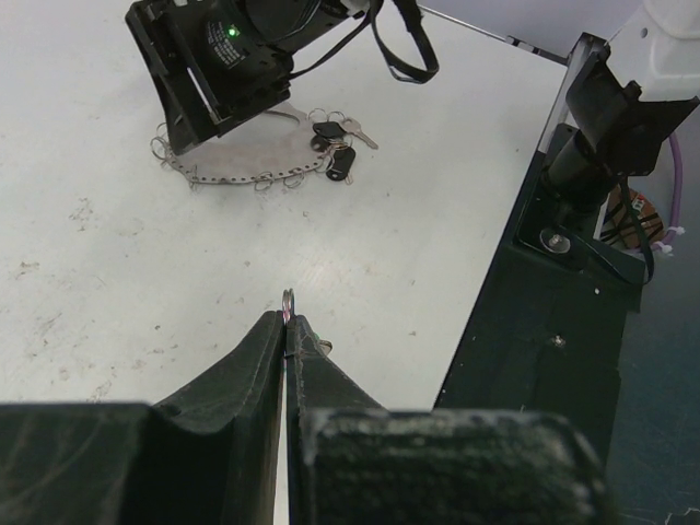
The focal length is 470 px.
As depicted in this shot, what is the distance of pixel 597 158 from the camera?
0.444 metres

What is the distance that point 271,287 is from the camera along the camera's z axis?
0.408m

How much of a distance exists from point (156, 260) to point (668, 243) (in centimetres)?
50.6

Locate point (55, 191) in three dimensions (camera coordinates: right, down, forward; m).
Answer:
(-0.278, -0.067, 0.419)

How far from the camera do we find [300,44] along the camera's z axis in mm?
290

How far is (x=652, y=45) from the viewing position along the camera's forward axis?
36.6cm

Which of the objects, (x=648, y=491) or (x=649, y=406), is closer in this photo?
(x=648, y=491)

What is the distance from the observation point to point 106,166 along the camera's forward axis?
0.444 m

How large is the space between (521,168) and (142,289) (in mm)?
413

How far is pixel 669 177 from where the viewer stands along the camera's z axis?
1.880ft

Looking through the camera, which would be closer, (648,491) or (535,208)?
(648,491)

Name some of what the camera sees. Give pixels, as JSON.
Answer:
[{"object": "loose ring", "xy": [288, 299]}]

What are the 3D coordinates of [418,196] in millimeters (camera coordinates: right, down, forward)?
(68, -67, 492)

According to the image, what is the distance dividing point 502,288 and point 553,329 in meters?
0.056

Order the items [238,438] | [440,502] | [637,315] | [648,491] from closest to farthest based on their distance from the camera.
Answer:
1. [440,502]
2. [238,438]
3. [648,491]
4. [637,315]

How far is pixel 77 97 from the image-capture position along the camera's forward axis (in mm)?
486

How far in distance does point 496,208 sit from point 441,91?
17.9 centimetres

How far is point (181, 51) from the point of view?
321 millimetres
